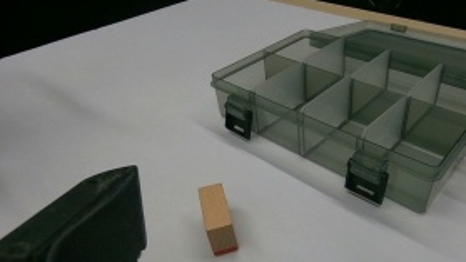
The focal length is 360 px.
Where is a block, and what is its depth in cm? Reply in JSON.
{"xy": [216, 219], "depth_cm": 20.2}
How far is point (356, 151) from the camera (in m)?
0.230
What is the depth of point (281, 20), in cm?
51.8
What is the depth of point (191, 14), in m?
0.558
